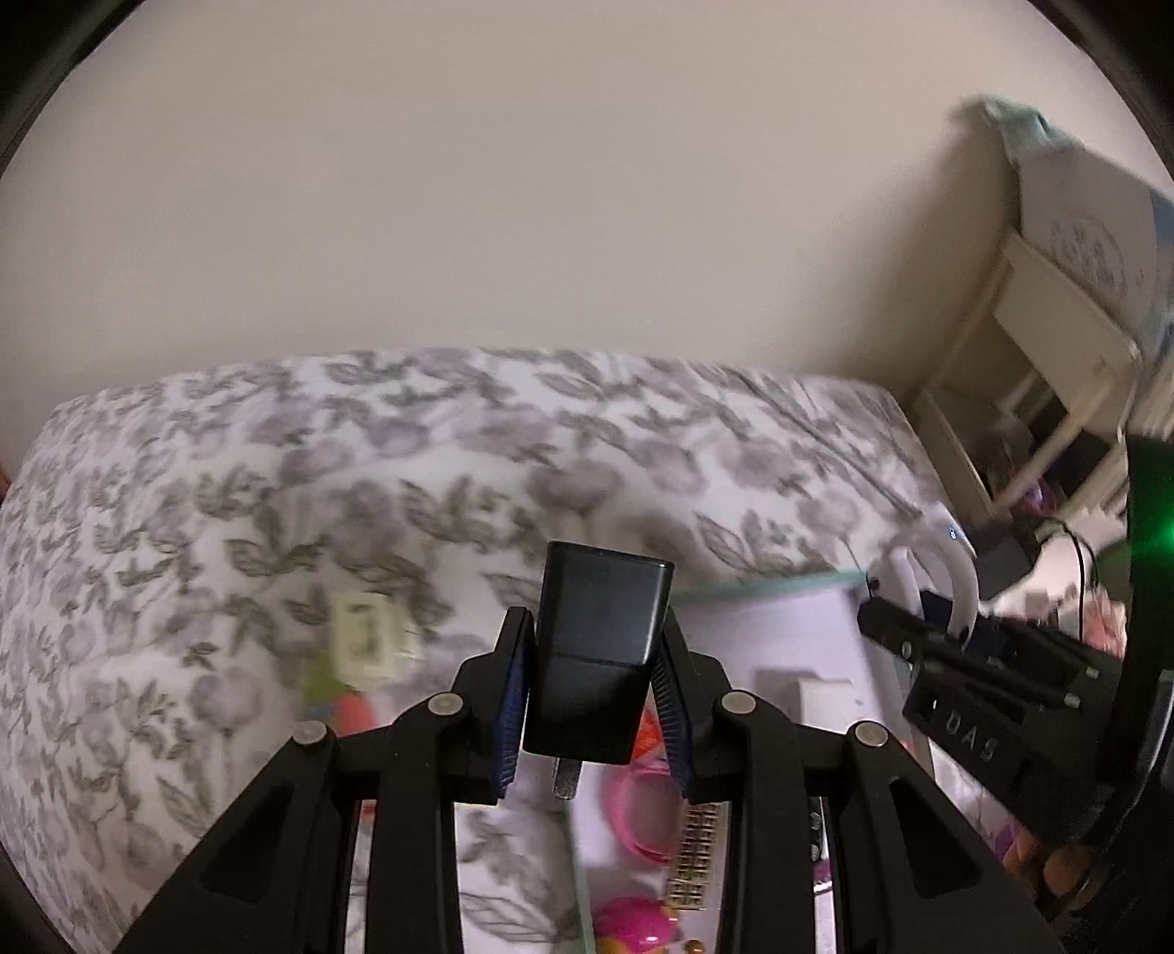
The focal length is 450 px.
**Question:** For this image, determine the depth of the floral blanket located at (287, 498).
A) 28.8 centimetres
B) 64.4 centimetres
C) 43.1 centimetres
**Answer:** A) 28.8 centimetres

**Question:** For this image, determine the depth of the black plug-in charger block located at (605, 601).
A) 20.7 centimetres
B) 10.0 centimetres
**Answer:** B) 10.0 centimetres

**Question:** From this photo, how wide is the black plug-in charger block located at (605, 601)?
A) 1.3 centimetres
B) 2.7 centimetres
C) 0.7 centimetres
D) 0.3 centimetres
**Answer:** B) 2.7 centimetres

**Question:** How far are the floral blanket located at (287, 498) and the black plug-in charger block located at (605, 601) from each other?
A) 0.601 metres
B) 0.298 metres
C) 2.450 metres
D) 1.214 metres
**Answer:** B) 0.298 metres

